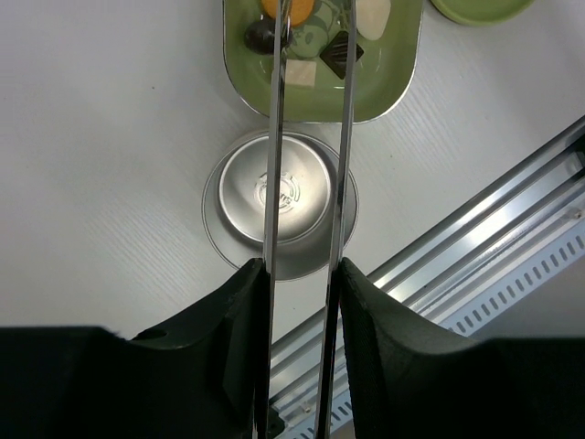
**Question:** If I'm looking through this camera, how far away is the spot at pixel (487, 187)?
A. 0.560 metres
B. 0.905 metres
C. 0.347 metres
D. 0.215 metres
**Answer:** C

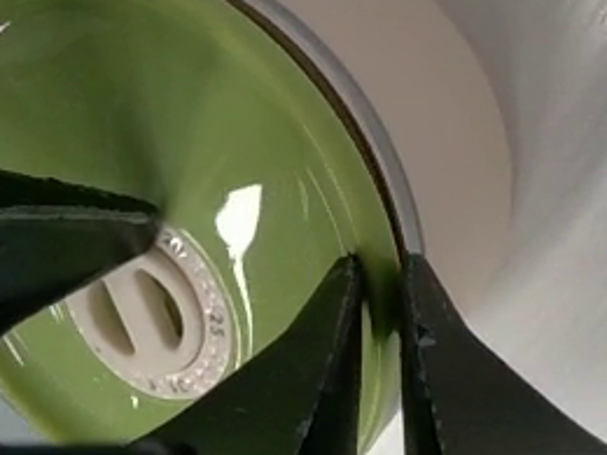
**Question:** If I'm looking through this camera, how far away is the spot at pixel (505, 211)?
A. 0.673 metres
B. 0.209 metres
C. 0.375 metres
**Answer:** B

